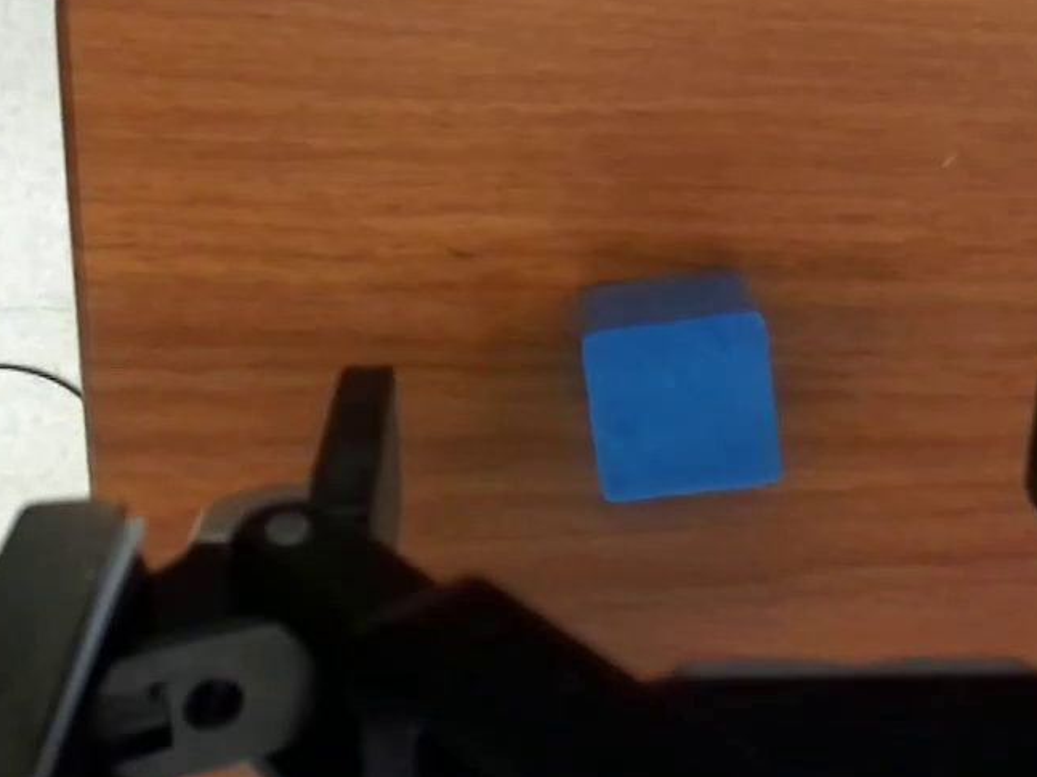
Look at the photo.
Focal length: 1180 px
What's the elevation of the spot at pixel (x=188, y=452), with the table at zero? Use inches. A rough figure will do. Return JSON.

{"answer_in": 0}

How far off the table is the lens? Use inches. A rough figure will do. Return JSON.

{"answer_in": 8}

